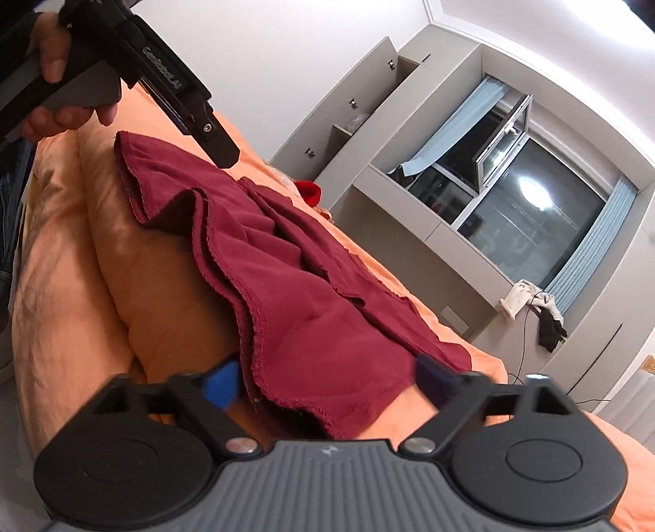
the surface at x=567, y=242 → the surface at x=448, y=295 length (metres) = 1.33
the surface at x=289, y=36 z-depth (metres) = 1.45
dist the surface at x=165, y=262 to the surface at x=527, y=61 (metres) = 2.84
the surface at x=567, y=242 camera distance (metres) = 2.17
